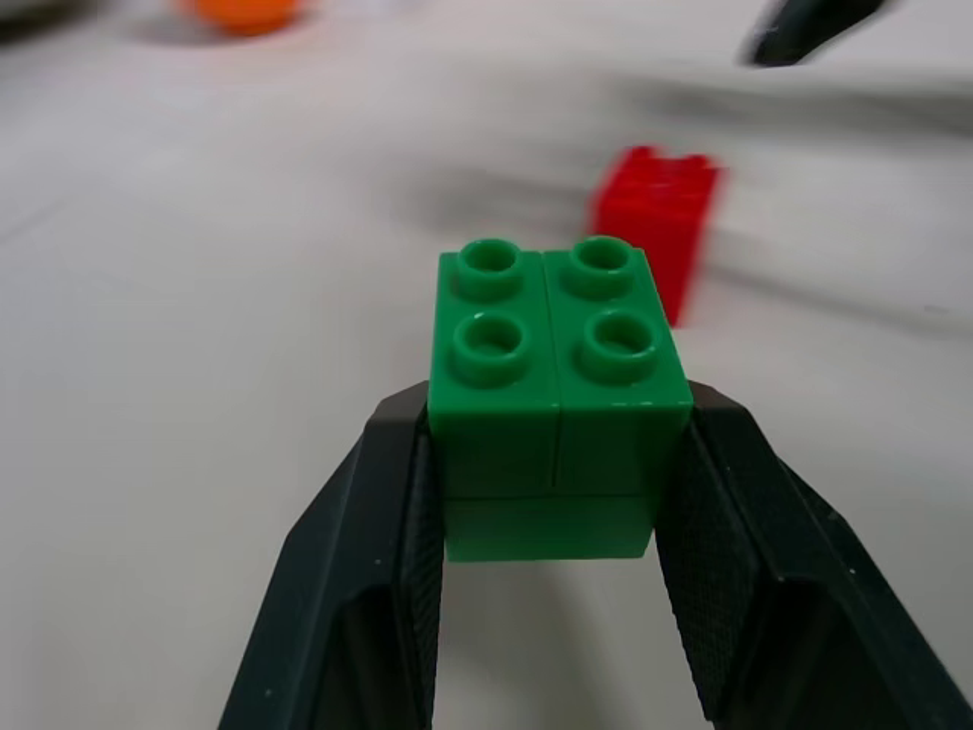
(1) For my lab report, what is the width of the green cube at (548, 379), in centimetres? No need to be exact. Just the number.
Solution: 3
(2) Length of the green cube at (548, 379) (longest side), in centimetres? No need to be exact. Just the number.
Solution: 5
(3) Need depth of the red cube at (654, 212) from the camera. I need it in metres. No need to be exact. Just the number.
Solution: 0.16
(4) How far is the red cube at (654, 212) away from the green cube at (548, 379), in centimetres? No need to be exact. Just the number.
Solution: 10
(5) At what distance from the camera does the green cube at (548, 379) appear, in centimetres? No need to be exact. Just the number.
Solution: 8
